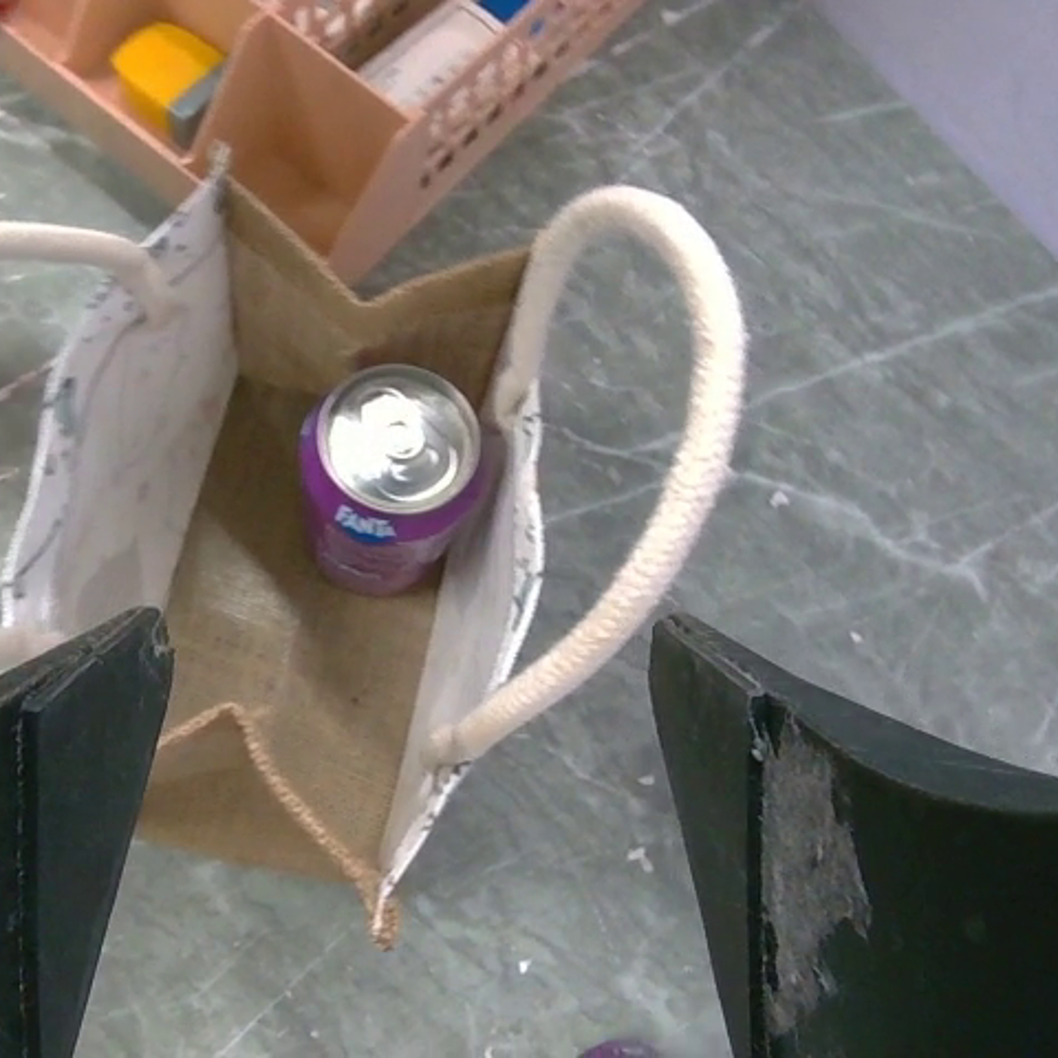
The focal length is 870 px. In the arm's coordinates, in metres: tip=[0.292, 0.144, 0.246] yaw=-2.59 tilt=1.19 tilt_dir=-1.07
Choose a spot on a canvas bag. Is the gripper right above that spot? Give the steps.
Canvas bag: at (329, 717)
Going straight down, the gripper lands at: (359, 722)
Error right in the picture ≈ -0.013 m
Error up in the picture ≈ 0.002 m
Picture right, in the arm's axes = (cos(yaw), sin(yaw)) = (cos(-2.59), sin(-2.59)) = (-0.852, -0.524)
Picture up, in the arm's axes = (-sin(yaw), cos(yaw)) = (0.524, -0.852)
Move = error right · picture right + error up · picture up = -0.013 · (-0.852, -0.524) + 0.002 · (0.524, -0.852) = (0.012, 0.005) m
New position = tip + move = (0.292, 0.144) + (0.012, 0.005) = (0.304, 0.149) m
Length of the move = √(0.012² + 0.005²) = 0.013 m
Lined up (within 0.02 m)? 0.013 < 0.02, so yes
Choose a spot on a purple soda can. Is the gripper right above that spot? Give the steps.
Purple soda can: at (389, 446)
Going straight down, the gripper lands at: (359, 722)
Error right in the picture ≈ 0.002 m
Error up in the picture ≈ 0.082 m
Picture right, in the arm's axes = (cos(yaw), sin(yaw)) = (cos(-2.59), sin(-2.59)) = (-0.852, -0.524)
Picture up, in the arm's axes = (-sin(yaw), cos(yaw)) = (0.524, -0.852)
Move = error right · picture right + error up · picture up = 0.002 · (-0.852, -0.524) + 0.082 · (0.524, -0.852) = (0.041, -0.071) m
New position = tip + move = (0.292, 0.144) + (0.041, -0.071) = (0.333, 0.073) m
Length of the move = √(0.041² + (-0.071)²) = 0.082 m
Lined up (within 0.02 m)? 0.082 ≥ 0.02, so no
